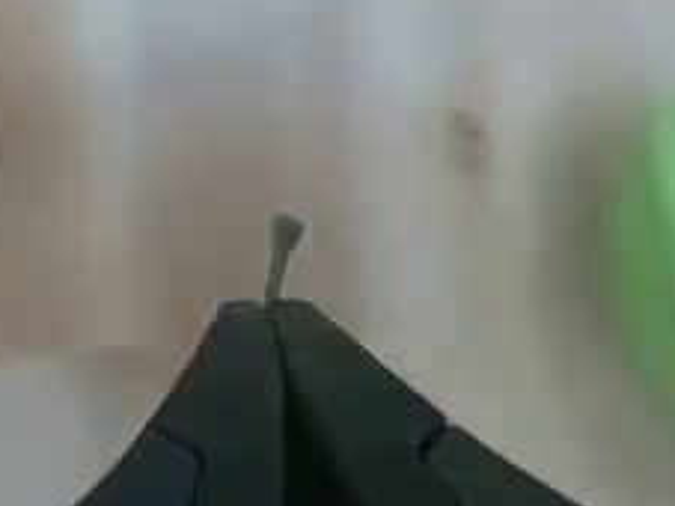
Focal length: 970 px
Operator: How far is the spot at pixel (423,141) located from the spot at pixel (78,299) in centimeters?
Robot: approx 6.2 centimeters
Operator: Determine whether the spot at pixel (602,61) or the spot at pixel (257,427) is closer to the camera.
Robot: The spot at pixel (257,427) is closest.
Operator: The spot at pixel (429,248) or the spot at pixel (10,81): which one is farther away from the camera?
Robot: The spot at pixel (429,248).
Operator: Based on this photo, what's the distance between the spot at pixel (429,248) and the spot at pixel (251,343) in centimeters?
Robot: Best guess: 7.8 centimeters.
